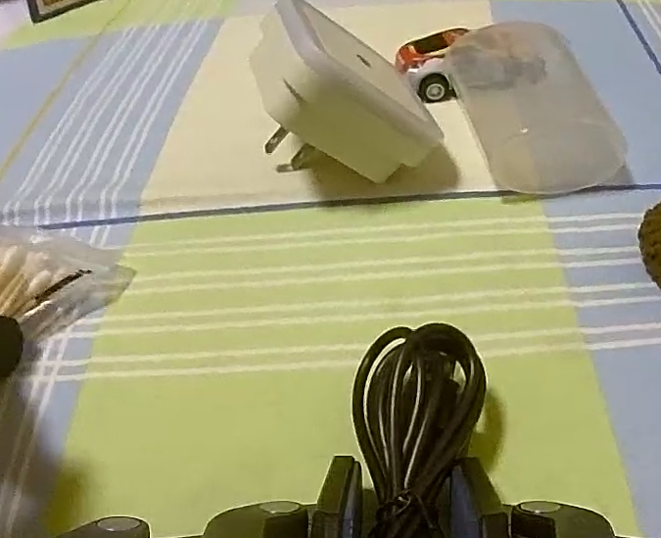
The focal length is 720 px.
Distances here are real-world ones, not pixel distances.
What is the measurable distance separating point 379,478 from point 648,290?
12.3 cm

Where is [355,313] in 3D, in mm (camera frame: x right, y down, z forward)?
(8, 13, 222)

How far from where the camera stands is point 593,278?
221 millimetres

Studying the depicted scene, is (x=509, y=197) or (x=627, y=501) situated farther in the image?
(x=509, y=197)

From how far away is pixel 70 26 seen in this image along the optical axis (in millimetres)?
420

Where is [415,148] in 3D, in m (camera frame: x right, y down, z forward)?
(0.029, -0.042, 0.250)

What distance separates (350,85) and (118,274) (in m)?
0.100

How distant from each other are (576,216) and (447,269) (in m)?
0.053

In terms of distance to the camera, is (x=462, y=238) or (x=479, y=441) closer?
(x=479, y=441)

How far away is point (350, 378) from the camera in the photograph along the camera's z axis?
203mm

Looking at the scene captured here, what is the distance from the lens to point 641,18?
361 mm

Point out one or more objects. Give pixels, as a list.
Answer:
- cable [413,436]

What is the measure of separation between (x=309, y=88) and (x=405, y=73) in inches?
3.55

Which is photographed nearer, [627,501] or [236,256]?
[627,501]

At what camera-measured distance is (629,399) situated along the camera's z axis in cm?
18.6

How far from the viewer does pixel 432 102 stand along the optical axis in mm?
307

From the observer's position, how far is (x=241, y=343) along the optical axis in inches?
8.55

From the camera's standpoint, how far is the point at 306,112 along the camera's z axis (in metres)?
0.234
